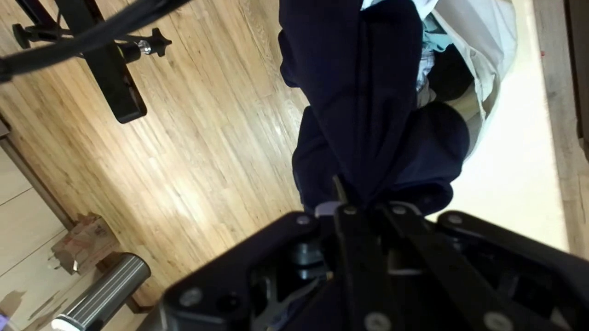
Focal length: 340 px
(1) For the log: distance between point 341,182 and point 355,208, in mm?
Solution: around 30 millimeters
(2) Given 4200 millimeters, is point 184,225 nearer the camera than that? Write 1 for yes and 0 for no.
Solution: 1
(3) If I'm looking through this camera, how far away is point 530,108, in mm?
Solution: around 945 millimeters
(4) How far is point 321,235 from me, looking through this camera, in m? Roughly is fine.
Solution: around 0.12 meters
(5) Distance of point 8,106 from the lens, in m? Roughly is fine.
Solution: around 2.27 meters
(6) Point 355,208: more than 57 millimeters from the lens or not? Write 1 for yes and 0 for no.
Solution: 1
